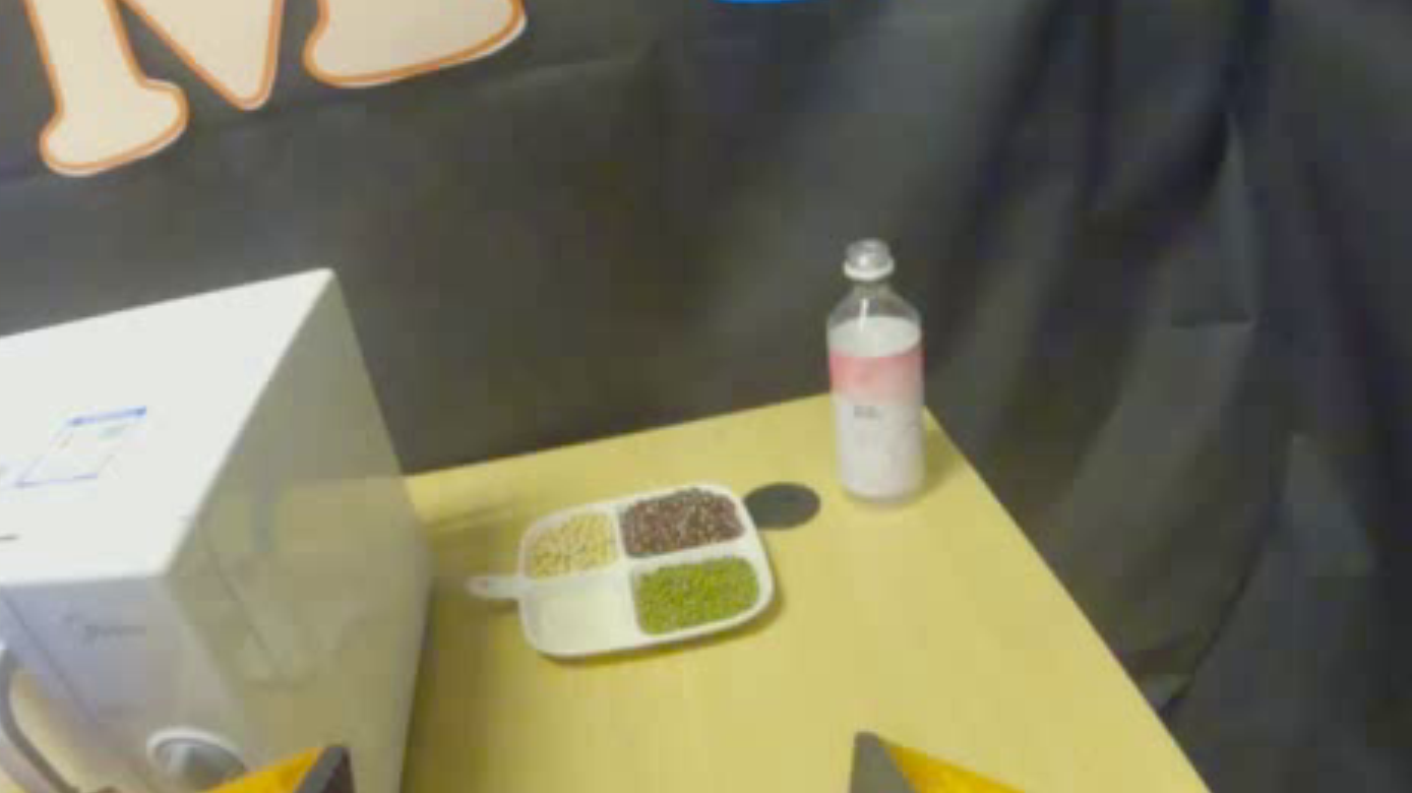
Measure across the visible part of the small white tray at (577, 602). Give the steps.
Real span: about 17.6 cm
Edge pixels: (495, 600), (764, 546)
Apparent span = sqrt((764 - 495)^2 + (600 - 546)^2) = 274 px
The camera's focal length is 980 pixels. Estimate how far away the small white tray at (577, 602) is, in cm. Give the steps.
Distance from the camera = focal length * real span / apparent span = 980 * 17.6 / 274 = 62.9 cm
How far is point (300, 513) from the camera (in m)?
0.435
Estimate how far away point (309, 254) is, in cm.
69.4
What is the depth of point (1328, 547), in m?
0.711
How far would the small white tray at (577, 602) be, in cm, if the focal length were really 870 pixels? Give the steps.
Distance from the camera = focal length * real span / apparent span = 870 * 17.6 / 274 = 55.9 cm
